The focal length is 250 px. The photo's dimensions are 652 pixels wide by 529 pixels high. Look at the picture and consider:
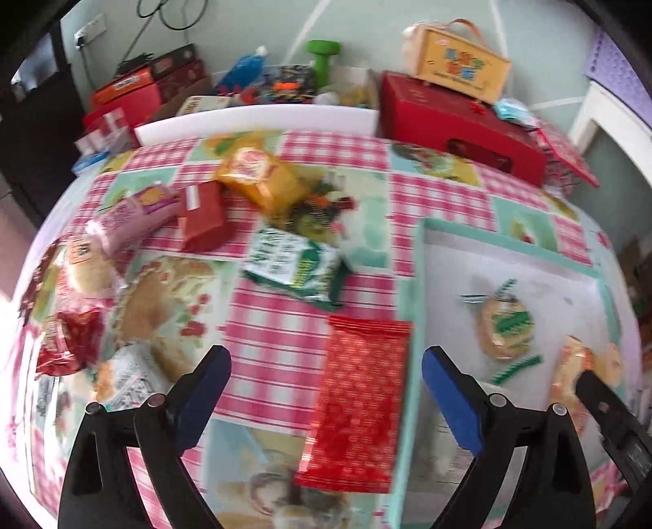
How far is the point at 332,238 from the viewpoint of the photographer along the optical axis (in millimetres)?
214

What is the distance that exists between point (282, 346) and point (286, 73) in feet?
1.785

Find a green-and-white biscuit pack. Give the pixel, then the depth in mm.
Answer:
(298, 267), 169 mm

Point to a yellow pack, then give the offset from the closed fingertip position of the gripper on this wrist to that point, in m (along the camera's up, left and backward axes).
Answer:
(261, 177), offset (0.117, 0.051, -0.054)

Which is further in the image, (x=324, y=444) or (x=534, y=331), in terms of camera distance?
(x=534, y=331)

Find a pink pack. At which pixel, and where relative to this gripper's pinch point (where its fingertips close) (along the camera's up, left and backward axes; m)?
(131, 216), offset (0.093, 0.176, -0.041)

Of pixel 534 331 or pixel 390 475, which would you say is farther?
pixel 534 331

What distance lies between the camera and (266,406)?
0.146 m

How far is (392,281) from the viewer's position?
7.71 inches

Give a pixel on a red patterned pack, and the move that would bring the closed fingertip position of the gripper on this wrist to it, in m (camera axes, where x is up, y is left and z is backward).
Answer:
(361, 403), offset (-0.041, -0.022, -0.008)

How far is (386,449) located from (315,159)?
0.274 meters

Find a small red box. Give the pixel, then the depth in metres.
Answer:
[202, 216], 0.189 metres

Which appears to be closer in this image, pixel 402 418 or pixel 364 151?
pixel 402 418

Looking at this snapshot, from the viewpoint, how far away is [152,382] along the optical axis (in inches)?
4.75

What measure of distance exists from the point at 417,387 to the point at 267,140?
30.2 cm

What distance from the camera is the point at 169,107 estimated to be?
34.8 centimetres

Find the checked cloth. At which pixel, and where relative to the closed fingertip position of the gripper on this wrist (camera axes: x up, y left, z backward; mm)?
[269,338], offset (-6, 38, -39)

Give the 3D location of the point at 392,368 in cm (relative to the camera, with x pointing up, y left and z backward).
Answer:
(-5.7, -4.3, -15.0)

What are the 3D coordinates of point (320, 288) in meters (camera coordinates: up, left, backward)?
(-0.005, 0.003, -0.162)

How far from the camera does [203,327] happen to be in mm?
169

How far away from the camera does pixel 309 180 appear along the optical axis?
0.669 ft

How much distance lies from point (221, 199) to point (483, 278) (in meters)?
0.246

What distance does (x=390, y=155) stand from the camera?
26.0 cm
